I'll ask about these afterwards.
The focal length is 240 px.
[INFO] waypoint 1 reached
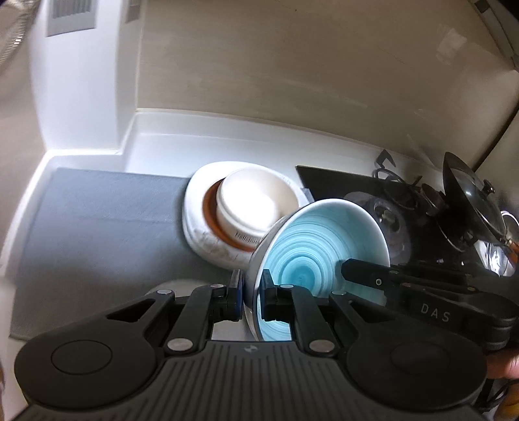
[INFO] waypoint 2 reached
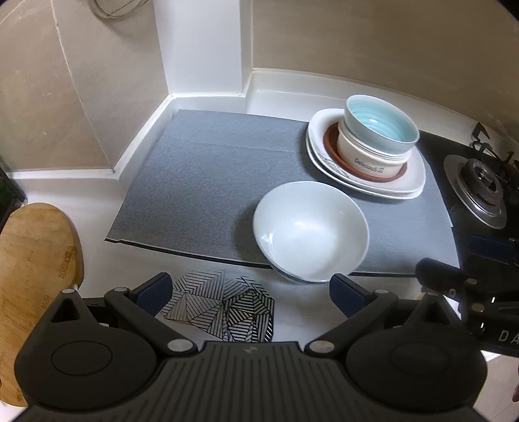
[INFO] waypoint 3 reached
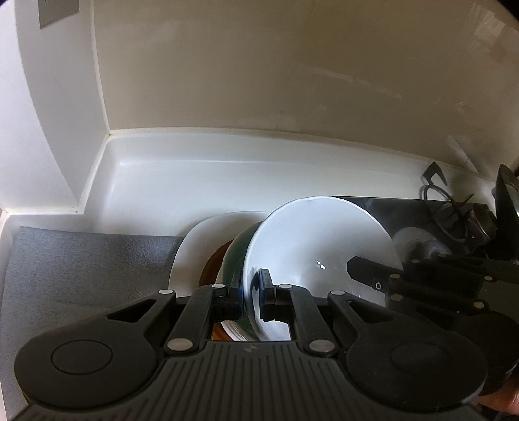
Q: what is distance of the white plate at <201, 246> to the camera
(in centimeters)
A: About 25.9 cm
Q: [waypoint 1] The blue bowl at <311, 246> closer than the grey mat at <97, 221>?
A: Yes
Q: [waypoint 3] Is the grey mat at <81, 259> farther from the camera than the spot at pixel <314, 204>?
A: Yes
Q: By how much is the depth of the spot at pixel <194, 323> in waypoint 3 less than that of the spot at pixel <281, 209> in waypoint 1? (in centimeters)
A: 29.6 cm
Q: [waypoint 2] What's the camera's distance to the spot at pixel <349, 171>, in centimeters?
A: About 32.9 cm
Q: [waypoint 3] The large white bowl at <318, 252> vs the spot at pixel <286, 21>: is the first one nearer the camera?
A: Yes
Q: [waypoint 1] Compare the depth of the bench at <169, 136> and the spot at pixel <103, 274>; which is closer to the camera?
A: The spot at pixel <103, 274>
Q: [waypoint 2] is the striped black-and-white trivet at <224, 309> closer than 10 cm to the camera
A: No
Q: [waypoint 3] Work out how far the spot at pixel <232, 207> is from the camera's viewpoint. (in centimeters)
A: About 34.3 cm
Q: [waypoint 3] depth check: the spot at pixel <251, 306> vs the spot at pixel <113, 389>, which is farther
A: The spot at pixel <251, 306>
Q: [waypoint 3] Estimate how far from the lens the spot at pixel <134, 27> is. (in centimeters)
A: About 19.4 cm
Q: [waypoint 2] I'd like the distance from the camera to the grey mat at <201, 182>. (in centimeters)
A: About 33.5 cm
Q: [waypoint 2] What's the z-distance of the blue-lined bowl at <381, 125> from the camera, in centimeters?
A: About 33.7 cm
